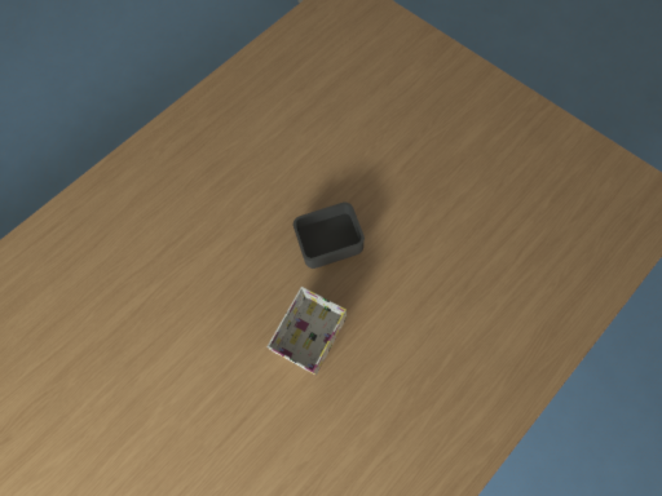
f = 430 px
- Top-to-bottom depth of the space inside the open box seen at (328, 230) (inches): 1.7
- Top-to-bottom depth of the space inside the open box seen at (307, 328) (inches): 2.6
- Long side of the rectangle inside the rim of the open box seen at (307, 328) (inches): 4.5
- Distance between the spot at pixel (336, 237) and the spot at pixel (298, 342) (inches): 8.7
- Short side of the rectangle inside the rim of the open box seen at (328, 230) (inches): 3.3
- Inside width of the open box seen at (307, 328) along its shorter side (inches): 3.3
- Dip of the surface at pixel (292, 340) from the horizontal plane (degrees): 0
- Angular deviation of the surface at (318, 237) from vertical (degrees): 90
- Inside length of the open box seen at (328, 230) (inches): 4.4
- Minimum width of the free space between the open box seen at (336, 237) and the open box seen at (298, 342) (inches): 2.2
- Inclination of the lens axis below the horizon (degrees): 70
